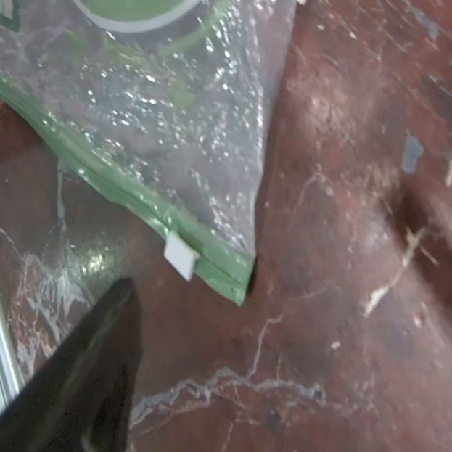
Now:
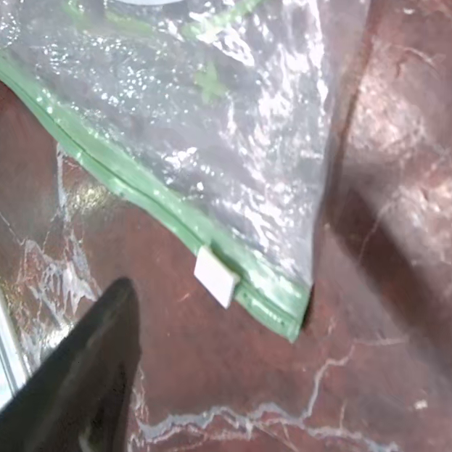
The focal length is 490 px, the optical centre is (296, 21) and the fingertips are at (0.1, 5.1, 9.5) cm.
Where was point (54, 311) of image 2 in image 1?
[48, 318]
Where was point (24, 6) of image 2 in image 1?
[36, 42]
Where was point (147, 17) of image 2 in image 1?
[134, 44]
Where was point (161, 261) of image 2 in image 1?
[141, 255]
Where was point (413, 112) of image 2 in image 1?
[325, 104]
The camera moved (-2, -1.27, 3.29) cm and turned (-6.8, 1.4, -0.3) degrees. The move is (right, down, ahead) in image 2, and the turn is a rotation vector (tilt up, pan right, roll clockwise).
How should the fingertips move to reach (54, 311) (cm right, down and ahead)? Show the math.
Match in image 1: (48, 318)
Lens distortion: small
Corrected for the turn = (48, 318) rotated by (6.8, -1.4, 0.3) degrees = (47, 245)
Disparity in y = 245 - 311 = -66 px
Pixels from centre = 245 - 21 = 224 px
Depth = (focal length · move down - pixels from centre · move ahead) / disparity = (490 · (-1.27) - 224 · 3.29) / (-66) = (-622.3 - 736.96) / (-66) = -1359.26 / (-66) = 20.6 cm
Right of the camera ≈ -10.2 cm
Down from the camera ≈ 11.4 cm
From the fingertips = (right, down, depth) - fingertips = (-10.2, 11.4, 20.6) - (0.1, 5.1, 9.5) = (-10.3, 6.3, 11.1) cm
Is that point where the fingertips would close? no
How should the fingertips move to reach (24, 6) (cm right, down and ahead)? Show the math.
Match in image 1: (36, 42)
Lens distortion: small, but non-square pixels can throw off triangulation
Depth ≈ 19.5 cm
Right of the camera = (x - centre x) · depth / focal length = (24 - 296) · 19.5 / 490 = -10.8 cm
Down from the camera = (y - centre y) · depth / focal length = (6 - 21) · 19.5 / 490 = -0.6 cm
From the fingertips = (right, down, depth) - fingertips = (-10.8, -0.6, 19.5) - (0.1, 5.1, 9.5) = (-10.9, -5.7, 10.0) cm
Is that point where the fingertips would close? no
